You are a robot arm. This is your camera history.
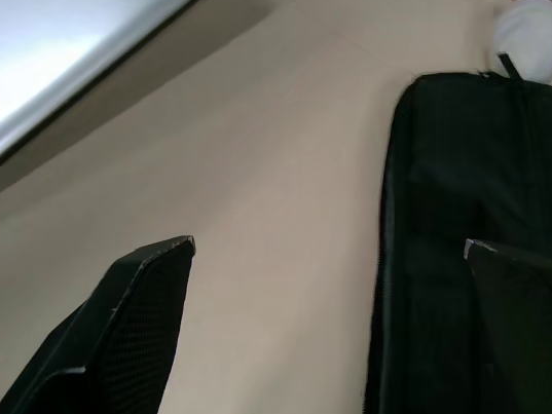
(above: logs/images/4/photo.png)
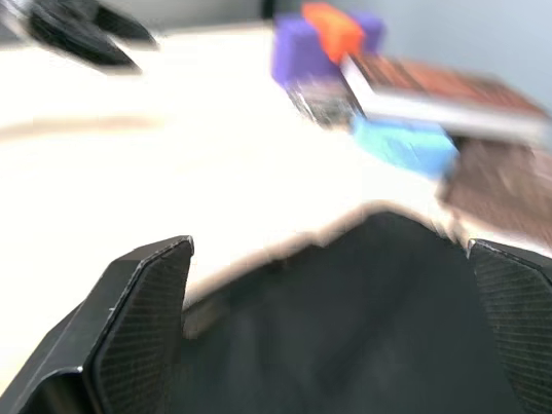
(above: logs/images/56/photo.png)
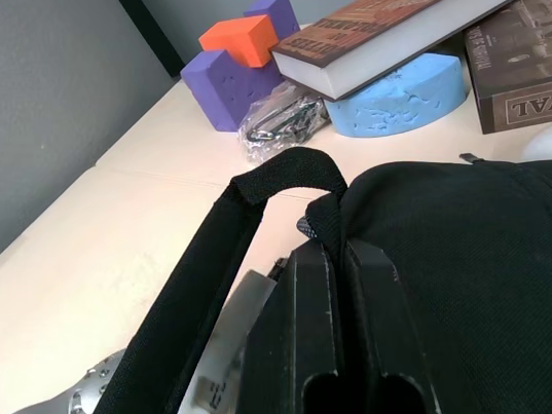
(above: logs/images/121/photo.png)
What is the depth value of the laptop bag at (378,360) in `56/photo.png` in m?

Its depth is about 0.251 m.

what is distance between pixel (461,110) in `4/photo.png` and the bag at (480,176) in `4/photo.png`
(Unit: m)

Best guess: 0.053 m.

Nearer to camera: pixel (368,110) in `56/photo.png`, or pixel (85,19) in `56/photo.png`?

Pixel (85,19) in `56/photo.png` is the nearer one.

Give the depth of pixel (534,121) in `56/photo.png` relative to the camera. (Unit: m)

0.512 m from the camera.

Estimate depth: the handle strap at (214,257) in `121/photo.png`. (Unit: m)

Roughly 0.101 m from the viewpoint.

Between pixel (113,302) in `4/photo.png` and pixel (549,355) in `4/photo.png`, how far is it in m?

My estimate is 0.076 m.

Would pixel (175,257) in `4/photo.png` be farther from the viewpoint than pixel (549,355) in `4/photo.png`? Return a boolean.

True

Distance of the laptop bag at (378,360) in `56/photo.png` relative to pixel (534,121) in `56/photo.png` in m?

approx 0.432 m

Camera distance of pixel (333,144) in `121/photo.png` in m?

0.420 m.

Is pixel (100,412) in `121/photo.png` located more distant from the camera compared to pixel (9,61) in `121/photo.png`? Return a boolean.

False

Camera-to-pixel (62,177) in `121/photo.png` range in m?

I'd say 0.699 m.

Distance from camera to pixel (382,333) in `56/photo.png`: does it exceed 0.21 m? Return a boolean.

True

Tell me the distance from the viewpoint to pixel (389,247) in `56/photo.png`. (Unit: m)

The camera is 0.340 m from pixel (389,247) in `56/photo.png`.

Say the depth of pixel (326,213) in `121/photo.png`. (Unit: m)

That's 0.094 m.

